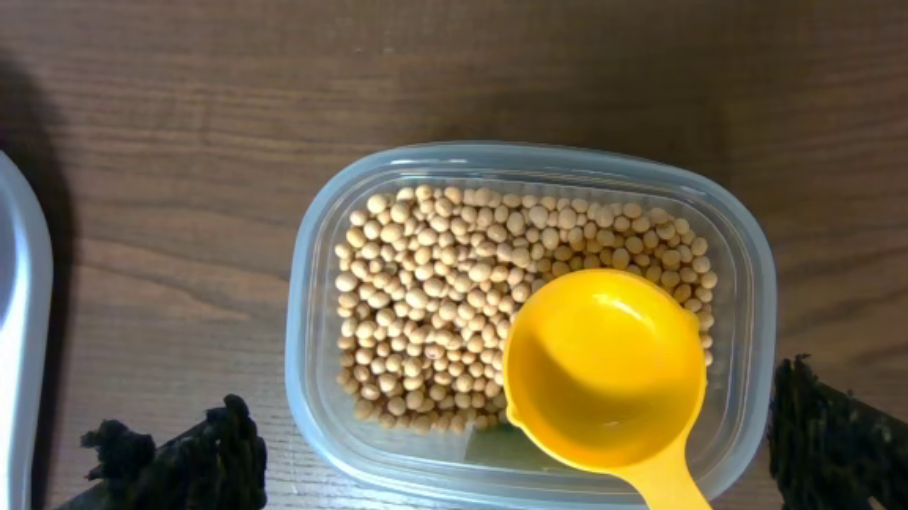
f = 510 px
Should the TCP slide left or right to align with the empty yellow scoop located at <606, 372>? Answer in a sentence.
The lateral correction needed for the empty yellow scoop located at <606, 372> is to the right.

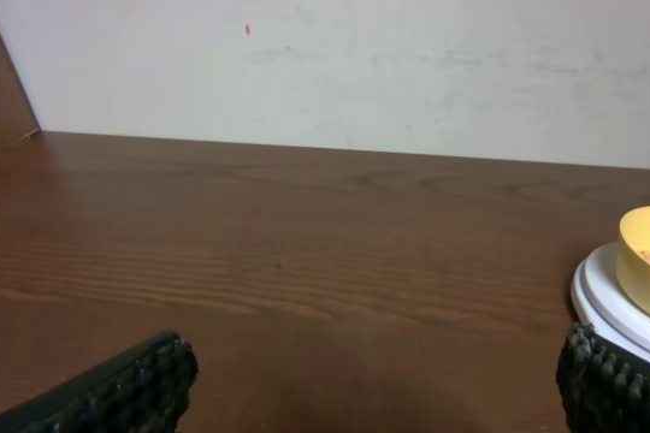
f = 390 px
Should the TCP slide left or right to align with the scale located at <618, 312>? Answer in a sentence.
The lateral correction needed for the scale located at <618, 312> is to the right.

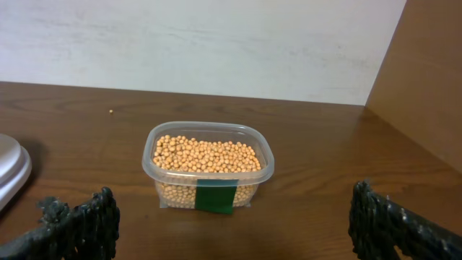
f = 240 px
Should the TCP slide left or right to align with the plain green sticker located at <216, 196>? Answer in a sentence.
The lateral correction needed for the plain green sticker located at <216, 196> is to the left.

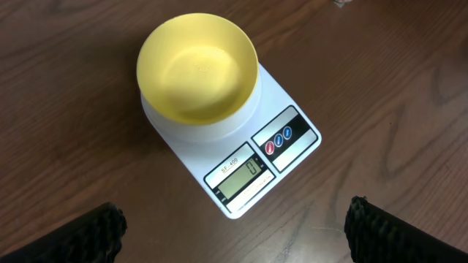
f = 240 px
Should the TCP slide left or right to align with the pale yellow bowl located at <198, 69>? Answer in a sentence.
The lateral correction needed for the pale yellow bowl located at <198, 69> is to the left.

